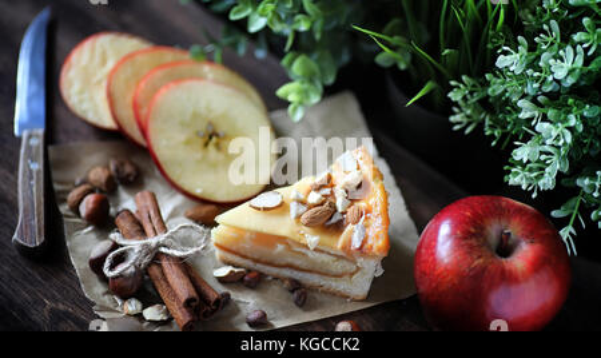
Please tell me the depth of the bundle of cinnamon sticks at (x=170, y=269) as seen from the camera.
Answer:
501 mm
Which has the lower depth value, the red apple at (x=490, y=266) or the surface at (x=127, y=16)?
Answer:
the red apple at (x=490, y=266)
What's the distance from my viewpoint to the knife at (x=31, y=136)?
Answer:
542 mm
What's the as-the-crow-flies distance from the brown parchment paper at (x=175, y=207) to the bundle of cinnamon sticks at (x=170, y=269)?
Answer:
52 mm
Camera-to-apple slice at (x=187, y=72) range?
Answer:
574 mm
